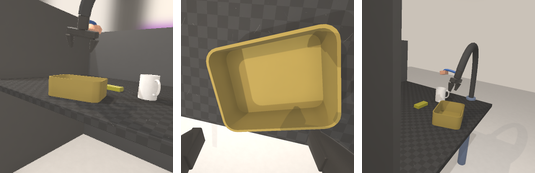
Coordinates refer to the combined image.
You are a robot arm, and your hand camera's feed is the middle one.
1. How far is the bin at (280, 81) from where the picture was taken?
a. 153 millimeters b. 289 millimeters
b
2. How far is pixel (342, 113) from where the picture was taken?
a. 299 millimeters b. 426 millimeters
a
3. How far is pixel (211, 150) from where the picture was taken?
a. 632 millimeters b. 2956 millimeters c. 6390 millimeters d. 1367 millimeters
d
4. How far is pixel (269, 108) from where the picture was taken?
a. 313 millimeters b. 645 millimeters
a
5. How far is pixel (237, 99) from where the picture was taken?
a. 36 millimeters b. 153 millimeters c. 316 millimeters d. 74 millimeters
c
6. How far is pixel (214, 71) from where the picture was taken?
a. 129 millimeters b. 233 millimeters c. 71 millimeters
b
